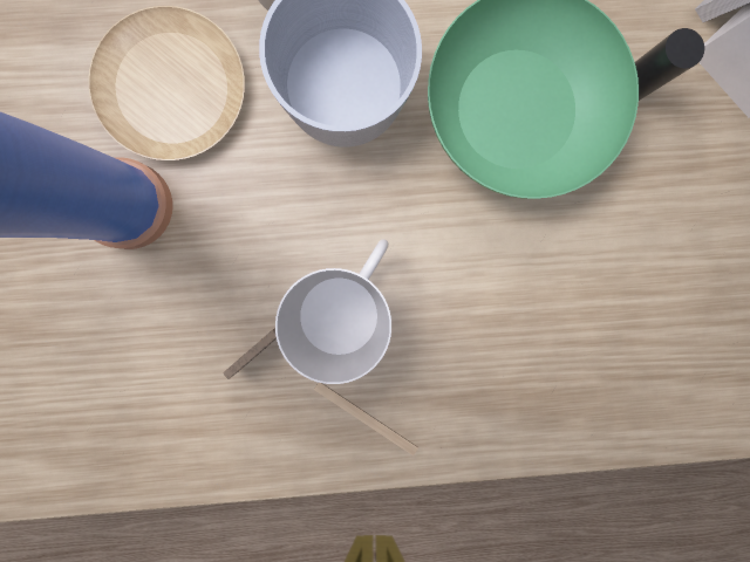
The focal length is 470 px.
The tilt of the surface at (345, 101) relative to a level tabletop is 0°.
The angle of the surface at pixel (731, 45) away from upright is 0°.
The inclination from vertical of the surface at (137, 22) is 57°.
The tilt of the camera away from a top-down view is 2°.
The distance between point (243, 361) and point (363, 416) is 0.137m.
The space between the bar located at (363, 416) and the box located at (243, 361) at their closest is 0.062m.
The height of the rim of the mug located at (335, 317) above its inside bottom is 0.095m.
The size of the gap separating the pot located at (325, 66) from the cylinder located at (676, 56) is 0.215m.
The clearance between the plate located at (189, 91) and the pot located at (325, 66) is 0.034m.
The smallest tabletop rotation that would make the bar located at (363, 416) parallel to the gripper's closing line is 35°.
